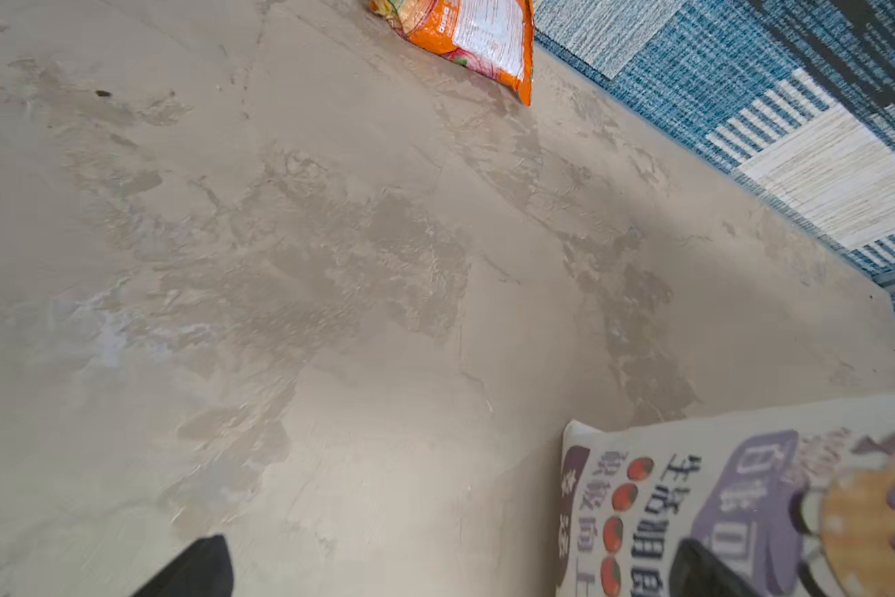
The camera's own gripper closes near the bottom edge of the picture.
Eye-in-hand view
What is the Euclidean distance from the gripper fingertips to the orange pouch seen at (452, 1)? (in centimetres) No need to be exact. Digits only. 36
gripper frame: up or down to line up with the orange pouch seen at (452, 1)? up
